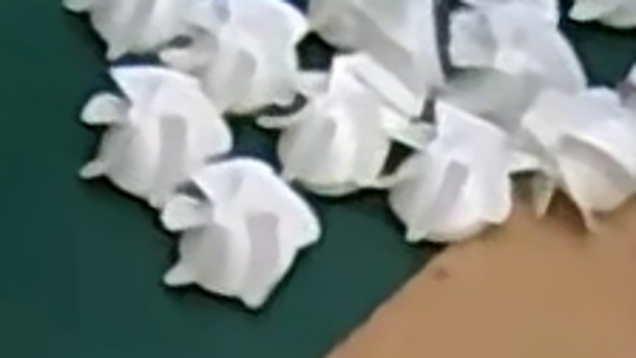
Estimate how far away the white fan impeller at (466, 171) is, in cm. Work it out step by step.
Edge pixels: (488, 121), (412, 242)
Physical size: about 3.3 cm
Size in the image = sqrt((488 - 412)^2 + (242 - 121)^2) = 143 px
Focal length: about 1790 px
Distance from the camera = focal length * physical size / size in the image = 1790 * 3.3 / 143 = 41.3 cm
